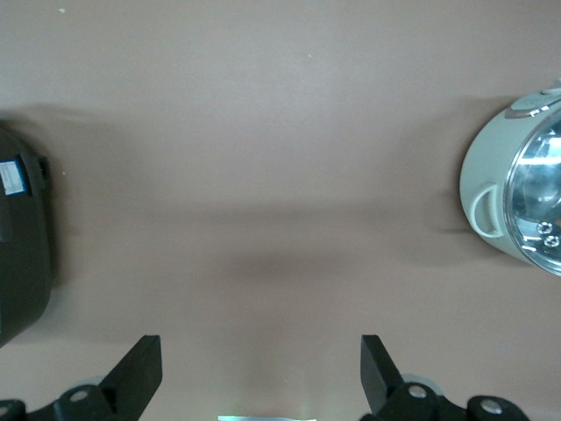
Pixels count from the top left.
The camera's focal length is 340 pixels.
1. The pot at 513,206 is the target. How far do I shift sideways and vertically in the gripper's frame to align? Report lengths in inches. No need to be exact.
12 inches to the right and 2 inches up
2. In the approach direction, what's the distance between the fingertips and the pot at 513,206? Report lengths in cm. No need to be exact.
27 centimetres
